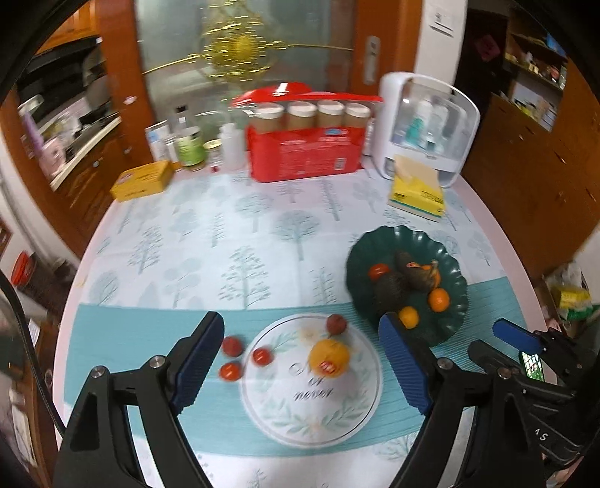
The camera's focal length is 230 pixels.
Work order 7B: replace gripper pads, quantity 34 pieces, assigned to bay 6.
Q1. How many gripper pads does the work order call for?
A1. The work order calls for 34 gripper pads.

Q2. What distance separates the spot at pixel (178, 318) from the camera? (Unit: meters)
A2. 0.328 m

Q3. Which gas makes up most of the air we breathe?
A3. Nitrogen

Q4. Work out which of the spot at pixel (145, 243) and the spot at pixel (427, 375) is closer to the camera.
A4. the spot at pixel (427, 375)

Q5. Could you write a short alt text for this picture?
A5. Two black robot arms reach over a dining table with small red fruits, a round mat and a dark green bowl of produce.

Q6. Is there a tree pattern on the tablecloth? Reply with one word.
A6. Yes

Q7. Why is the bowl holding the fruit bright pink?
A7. The bowl isn't pink; it is dark green.

Q8. Identify the one closer to the camera: the white tablecloth at pixel (225, 240) or the point at pixel (337, 424).
A8. the point at pixel (337, 424)

Q9. how far away is the spot at pixel (443, 149) from the white tablecloth at pixel (225, 240)
(Unit: meters)
A9. 0.567 m

